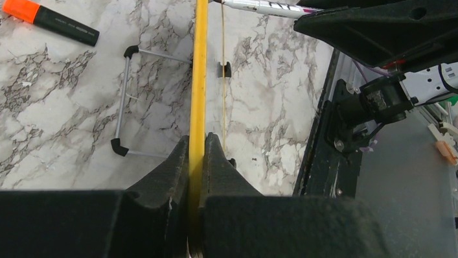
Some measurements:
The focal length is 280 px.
1. In pixel coordinates, is x of the yellow strip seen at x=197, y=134 minus x of the orange cap seen at x=18, y=6 positive or negative?
positive
2. Printed on a clear overhead transparency and flipped over, which side of the orange cap seen at x=18, y=6 would the yellow strip show up on, left or right?
left
3. If the gripper always grabs whichever remaining object is closest to the camera, would it grab the yellow strip later than the orange cap seen at x=18, y=6?
no
